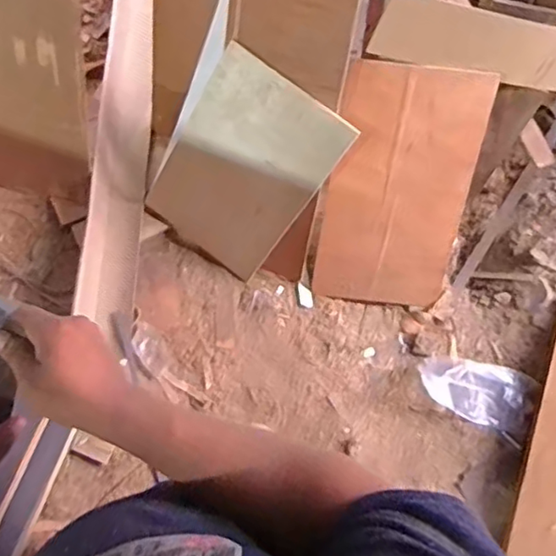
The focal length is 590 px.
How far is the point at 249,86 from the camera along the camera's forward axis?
133.2 cm

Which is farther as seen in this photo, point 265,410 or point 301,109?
point 265,410

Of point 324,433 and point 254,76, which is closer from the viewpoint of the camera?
point 254,76

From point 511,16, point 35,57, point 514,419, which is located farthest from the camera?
point 514,419

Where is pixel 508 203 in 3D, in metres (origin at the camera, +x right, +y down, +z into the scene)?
(0.655, -0.214, 1.712)

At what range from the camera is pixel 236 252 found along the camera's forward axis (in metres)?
1.555

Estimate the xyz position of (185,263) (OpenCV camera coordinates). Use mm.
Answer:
(-260, -41, 1653)

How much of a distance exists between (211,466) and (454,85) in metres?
1.159

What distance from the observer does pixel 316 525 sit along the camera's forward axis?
0.461 meters

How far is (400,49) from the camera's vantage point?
1306mm

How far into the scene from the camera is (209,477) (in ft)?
1.588

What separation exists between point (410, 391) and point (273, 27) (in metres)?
0.984

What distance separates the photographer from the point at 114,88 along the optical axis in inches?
67.04

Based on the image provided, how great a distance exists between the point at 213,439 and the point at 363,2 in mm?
1041

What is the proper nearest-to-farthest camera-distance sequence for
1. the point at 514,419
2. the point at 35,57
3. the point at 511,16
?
the point at 511,16 < the point at 35,57 < the point at 514,419

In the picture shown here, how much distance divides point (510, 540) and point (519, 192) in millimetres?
915

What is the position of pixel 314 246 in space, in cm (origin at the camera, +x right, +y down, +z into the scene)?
(9.5, -8.4, 156.5)

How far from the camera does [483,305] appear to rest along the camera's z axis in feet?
5.529

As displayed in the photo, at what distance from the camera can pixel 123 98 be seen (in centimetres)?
170.5

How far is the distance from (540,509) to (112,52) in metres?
1.701

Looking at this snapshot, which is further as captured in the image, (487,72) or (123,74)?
(123,74)

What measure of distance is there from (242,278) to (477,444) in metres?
0.754

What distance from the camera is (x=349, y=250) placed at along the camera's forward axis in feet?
5.148
